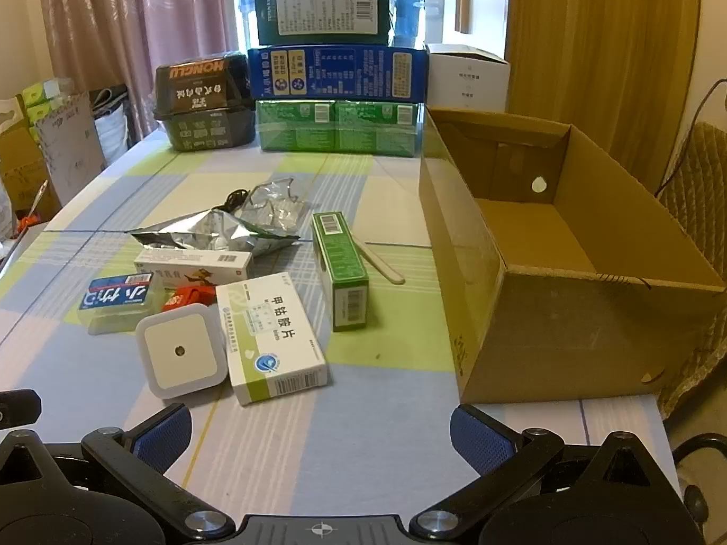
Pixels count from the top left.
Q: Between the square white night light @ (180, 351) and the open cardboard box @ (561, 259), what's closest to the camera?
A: The square white night light
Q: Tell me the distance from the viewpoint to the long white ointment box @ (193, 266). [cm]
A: 36.9 cm
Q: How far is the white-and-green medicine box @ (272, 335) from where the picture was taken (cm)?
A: 31.3 cm
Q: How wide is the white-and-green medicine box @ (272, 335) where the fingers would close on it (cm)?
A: 7.0 cm
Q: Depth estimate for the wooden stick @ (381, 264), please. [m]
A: 0.412 m
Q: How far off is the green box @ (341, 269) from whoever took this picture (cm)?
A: 32.2 cm
